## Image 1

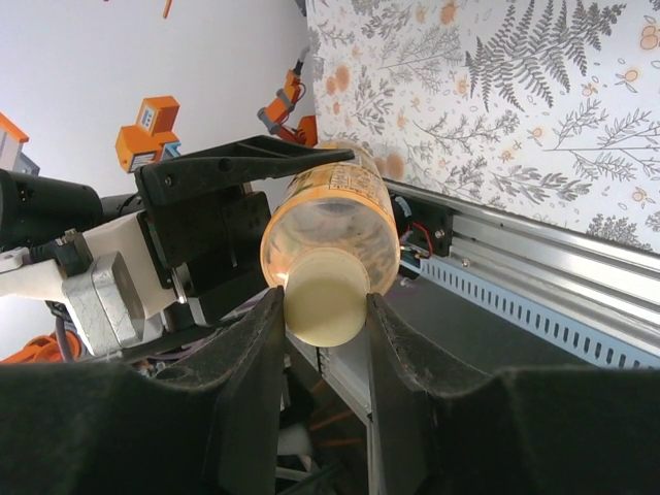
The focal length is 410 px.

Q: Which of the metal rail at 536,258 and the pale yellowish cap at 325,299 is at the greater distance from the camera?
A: the metal rail
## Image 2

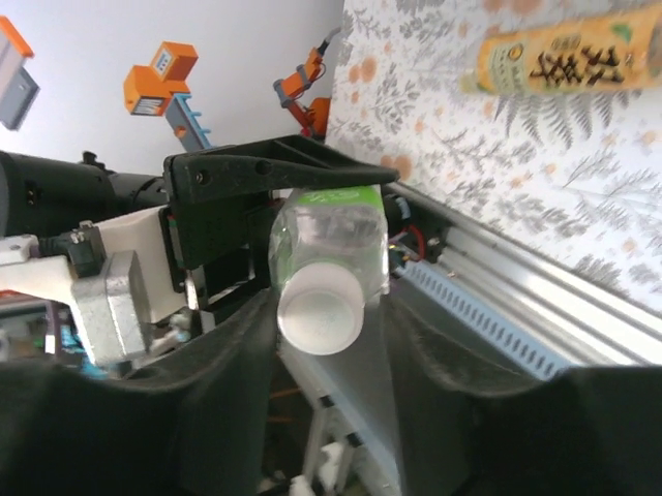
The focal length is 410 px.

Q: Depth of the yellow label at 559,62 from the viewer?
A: roughly 0.347 m
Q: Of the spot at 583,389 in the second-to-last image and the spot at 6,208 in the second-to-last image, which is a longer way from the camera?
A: the spot at 6,208 in the second-to-last image
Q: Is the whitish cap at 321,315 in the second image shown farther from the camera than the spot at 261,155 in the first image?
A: no
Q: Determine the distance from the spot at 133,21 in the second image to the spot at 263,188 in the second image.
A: roughly 0.561 m
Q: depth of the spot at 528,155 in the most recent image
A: roughly 0.445 m
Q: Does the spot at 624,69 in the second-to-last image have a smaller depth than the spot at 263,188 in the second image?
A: no
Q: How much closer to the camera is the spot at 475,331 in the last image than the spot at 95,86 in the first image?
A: 0.087 m
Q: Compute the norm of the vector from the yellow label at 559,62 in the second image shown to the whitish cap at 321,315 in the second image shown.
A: roughly 0.337 m
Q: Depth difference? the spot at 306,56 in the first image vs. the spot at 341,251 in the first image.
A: roughly 0.642 m
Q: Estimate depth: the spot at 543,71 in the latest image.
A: roughly 0.363 m
